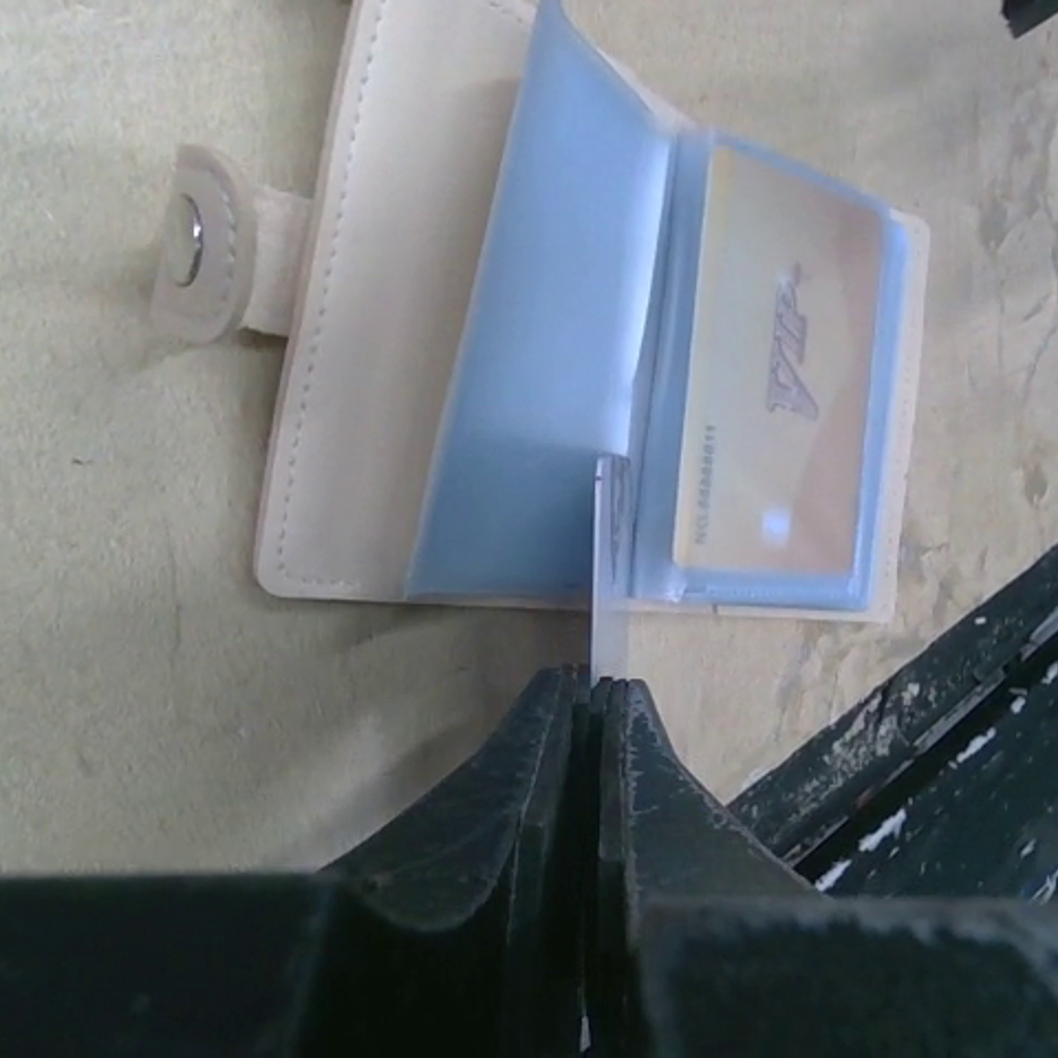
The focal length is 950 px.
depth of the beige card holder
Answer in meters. 0.151
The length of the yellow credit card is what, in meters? 0.086
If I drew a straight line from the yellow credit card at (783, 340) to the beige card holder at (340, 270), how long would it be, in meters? 0.096
